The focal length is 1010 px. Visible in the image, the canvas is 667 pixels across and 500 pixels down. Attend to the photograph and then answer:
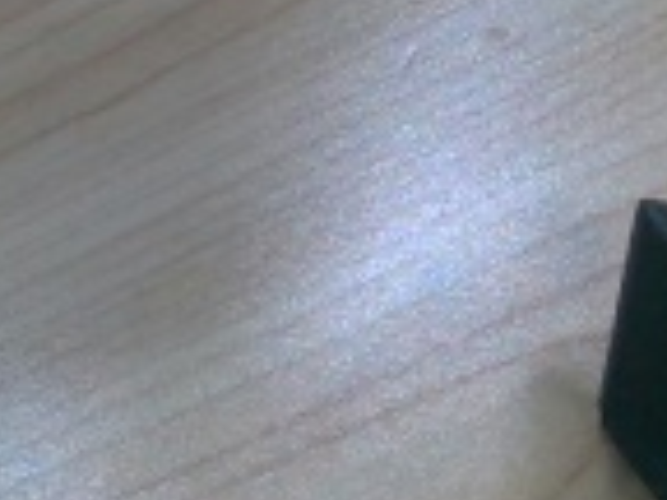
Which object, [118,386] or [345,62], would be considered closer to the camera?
[118,386]

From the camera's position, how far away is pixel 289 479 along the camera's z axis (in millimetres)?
97

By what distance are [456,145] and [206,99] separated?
29 millimetres

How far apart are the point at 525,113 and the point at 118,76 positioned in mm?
47

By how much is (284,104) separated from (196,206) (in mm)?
17

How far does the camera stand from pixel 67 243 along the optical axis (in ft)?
0.34

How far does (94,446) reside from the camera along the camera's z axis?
0.313 ft

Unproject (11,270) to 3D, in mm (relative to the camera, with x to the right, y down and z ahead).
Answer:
(-34, 2, 102)

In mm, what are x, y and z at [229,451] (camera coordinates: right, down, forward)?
(-10, 20, 98)

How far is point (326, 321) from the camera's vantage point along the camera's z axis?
10.6 cm

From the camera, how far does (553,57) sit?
126 mm

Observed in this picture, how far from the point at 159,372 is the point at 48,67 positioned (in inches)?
1.57

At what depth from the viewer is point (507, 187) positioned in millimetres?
117

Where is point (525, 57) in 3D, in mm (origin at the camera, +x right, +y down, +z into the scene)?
(22, -23, 125)

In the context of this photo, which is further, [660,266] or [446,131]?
[446,131]

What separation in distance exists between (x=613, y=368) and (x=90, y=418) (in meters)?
0.05

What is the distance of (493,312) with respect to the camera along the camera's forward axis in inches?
4.30

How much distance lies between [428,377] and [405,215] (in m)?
0.02

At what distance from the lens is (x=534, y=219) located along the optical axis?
115 millimetres

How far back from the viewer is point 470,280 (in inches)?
4.35

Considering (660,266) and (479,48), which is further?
(479,48)
